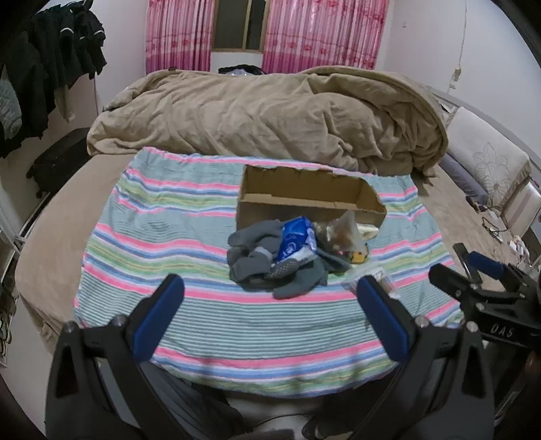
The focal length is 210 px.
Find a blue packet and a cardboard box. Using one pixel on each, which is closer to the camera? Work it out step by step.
Blue packet: at (297, 231), depth ~ 28.8 cm
Cardboard box: at (282, 193), depth ~ 42.9 cm
Comparison: 28.8 < 42.9
Answer: blue packet
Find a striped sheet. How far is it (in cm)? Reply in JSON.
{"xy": [168, 217], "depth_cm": 34.5}
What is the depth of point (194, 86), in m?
0.60
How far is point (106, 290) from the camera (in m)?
0.23
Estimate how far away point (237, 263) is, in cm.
26.3
